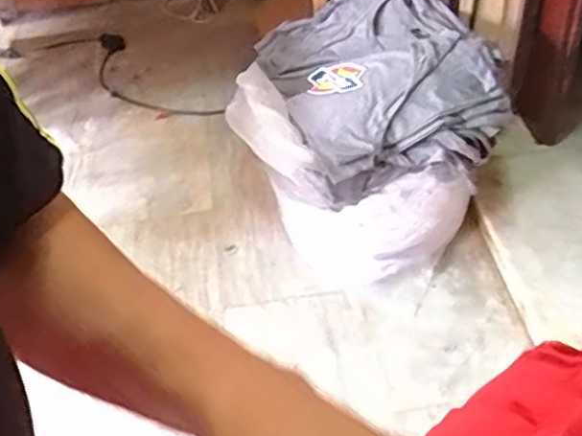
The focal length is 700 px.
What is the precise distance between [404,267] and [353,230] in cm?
13.7

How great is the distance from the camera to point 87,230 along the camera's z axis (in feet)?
1.142

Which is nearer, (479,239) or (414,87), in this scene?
(414,87)

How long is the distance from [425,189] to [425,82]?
0.216 meters

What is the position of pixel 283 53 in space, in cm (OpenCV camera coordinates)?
(-1.7, -38.7, 162.4)

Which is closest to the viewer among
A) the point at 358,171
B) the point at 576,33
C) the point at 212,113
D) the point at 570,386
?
the point at 570,386

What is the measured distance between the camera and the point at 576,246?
4.958ft

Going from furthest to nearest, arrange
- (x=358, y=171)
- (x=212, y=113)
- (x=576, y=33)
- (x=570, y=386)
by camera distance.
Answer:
(x=212, y=113) → (x=576, y=33) → (x=358, y=171) → (x=570, y=386)

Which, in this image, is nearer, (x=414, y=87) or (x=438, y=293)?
(x=414, y=87)

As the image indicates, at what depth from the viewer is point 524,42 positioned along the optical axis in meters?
1.619

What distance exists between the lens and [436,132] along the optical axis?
1.277 metres

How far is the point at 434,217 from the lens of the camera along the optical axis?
1.448 meters

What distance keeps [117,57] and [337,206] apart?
120.7 cm

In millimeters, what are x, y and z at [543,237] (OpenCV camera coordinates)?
(561, 42, 1536)

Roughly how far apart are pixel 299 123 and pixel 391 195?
231mm

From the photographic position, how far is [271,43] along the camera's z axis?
1.665 metres

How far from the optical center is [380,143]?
1272 millimetres

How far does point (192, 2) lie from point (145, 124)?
1.993 feet

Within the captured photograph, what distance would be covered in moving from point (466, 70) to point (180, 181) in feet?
2.673

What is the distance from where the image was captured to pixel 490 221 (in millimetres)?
1571

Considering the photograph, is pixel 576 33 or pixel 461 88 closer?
pixel 461 88

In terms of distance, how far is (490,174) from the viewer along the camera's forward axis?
1657mm

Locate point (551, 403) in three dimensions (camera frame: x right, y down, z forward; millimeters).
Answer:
(118, 84, 315)
